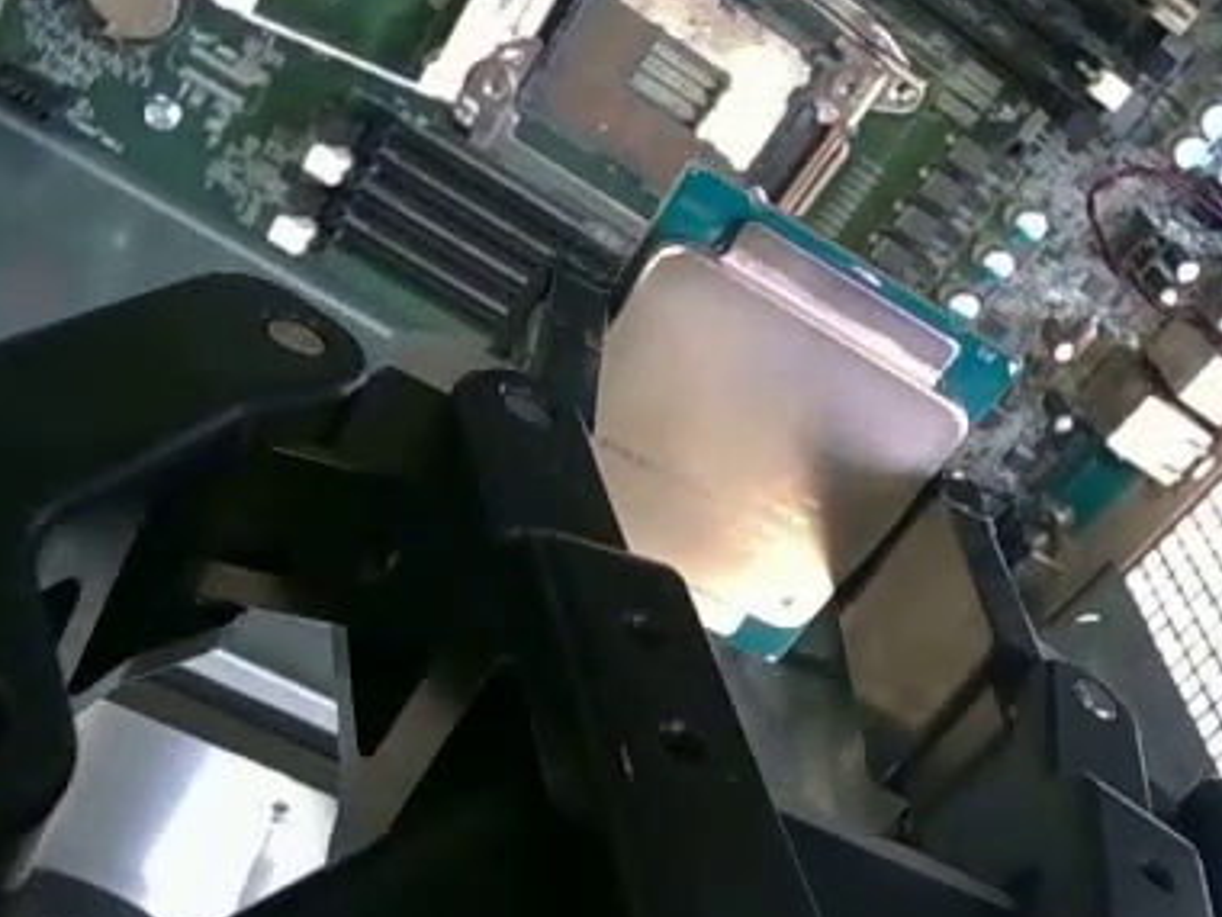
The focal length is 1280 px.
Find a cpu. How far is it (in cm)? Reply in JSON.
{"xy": [757, 435], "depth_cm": 14.4}
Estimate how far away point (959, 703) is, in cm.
12.7
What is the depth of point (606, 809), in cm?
7.1
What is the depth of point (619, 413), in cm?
14.3
